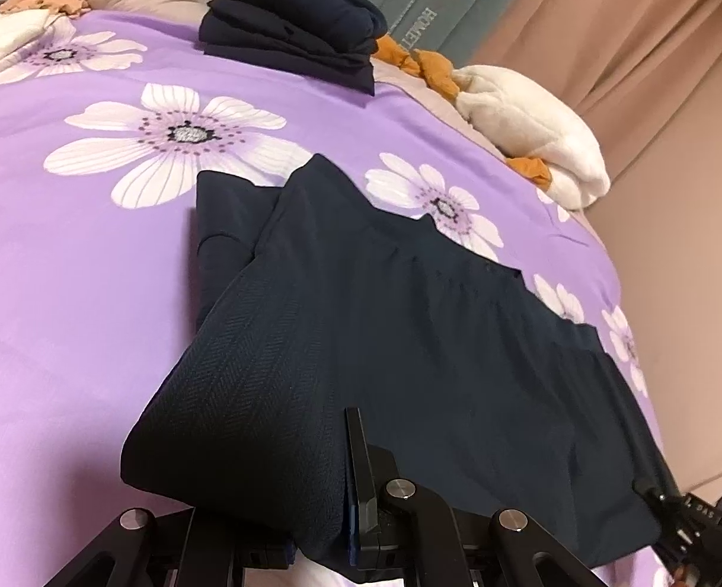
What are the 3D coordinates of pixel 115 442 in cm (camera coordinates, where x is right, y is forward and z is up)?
(-10.6, 12.3, -6.3)

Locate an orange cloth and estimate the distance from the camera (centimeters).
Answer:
(425, 64), 80.4 centimeters

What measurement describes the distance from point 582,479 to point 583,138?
2.473 ft

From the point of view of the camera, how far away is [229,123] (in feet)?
1.103

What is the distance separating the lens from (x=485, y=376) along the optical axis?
0.885 feet

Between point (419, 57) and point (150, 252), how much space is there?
3.050 feet

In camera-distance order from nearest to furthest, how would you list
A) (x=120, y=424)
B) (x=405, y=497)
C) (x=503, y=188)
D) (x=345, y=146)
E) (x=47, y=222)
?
1. (x=405, y=497)
2. (x=120, y=424)
3. (x=47, y=222)
4. (x=345, y=146)
5. (x=503, y=188)

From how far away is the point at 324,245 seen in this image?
0.245 metres

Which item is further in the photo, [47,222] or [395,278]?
[395,278]

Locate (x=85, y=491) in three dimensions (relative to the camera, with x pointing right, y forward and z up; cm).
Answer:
(-11.2, 10.1, -8.0)

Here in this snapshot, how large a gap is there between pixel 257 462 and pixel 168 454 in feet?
0.070

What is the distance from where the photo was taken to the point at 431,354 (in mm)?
249

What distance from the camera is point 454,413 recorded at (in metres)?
0.230

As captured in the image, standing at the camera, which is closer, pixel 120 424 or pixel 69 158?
pixel 120 424

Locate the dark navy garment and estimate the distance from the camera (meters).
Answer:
(419, 322), 0.261 meters

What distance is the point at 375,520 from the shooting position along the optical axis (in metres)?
0.070

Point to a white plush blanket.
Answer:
(536,121)

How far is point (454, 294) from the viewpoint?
0.306m

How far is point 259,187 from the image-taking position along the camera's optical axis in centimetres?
25.6

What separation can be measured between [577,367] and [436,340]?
0.227m

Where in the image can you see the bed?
[3,285]
